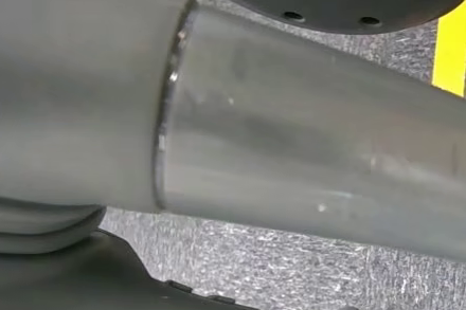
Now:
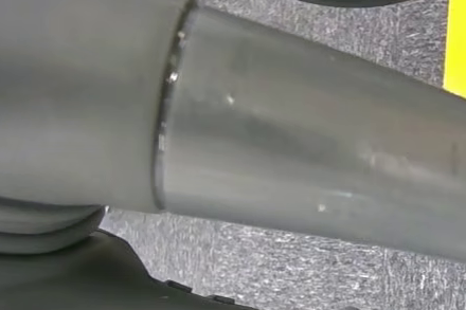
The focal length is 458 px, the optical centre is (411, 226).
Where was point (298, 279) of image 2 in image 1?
[279, 279]
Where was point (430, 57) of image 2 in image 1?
[419, 63]
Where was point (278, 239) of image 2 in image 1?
[260, 237]
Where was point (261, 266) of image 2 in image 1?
[242, 263]
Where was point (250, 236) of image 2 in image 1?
[232, 233]
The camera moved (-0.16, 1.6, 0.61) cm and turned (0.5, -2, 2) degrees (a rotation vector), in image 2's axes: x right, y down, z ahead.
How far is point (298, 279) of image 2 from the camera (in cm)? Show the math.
Same point in image 1: (279, 279)
Lens distortion: small
Corrected for the turn = (279, 279) rotated by (-0.5, 2, -2) degrees = (298, 287)
Shift in y = 287 − 279 = 8 px, too small to triangulate
Estimated depth ≈ 95.2 cm
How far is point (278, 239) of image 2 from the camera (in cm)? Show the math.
Same point in image 1: (260, 237)
Lens distortion: small
Corrected for the turn = (260, 237) rotated by (-0.5, 2, -2) degrees = (278, 246)
Shift in y = 246 − 239 = 7 px, too small to triangulate
Estimated depth ≈ 100.2 cm
